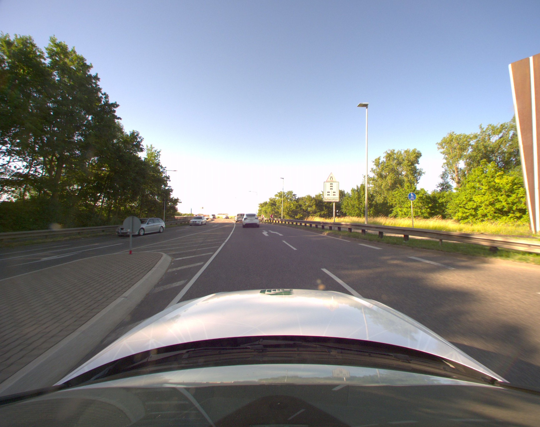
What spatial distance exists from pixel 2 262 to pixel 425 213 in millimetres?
58423

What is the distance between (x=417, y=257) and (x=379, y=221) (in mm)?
14229

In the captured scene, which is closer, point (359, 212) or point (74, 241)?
point (74, 241)

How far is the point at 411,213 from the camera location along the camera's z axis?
46.4 metres

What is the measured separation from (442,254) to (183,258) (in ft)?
28.9

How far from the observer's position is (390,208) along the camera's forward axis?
57.2 meters

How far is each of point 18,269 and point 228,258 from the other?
6.08 m

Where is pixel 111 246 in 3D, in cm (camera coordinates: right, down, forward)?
(-817, 170, 1018)

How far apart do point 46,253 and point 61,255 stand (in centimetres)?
144

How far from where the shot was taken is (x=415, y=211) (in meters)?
45.6

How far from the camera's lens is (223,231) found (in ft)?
62.1

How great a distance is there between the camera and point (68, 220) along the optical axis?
56.1 feet

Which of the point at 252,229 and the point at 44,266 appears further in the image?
the point at 252,229

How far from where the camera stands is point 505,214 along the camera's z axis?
38.6 m

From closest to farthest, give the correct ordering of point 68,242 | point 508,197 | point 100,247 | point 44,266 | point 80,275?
point 80,275 < point 44,266 < point 100,247 < point 68,242 < point 508,197

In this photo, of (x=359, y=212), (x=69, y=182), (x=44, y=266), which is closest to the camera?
(x=44, y=266)

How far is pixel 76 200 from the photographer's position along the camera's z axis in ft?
56.9

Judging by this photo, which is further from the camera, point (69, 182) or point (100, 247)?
point (69, 182)

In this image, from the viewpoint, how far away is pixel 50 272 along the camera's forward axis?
4.99 meters

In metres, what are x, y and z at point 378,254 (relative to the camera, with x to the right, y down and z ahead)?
(3.64, 1.45, 7.00)

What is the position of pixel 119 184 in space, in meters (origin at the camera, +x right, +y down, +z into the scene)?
(-14.08, -2.53, 18.40)

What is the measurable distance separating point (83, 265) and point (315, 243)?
8778mm

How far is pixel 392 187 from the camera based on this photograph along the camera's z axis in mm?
64522
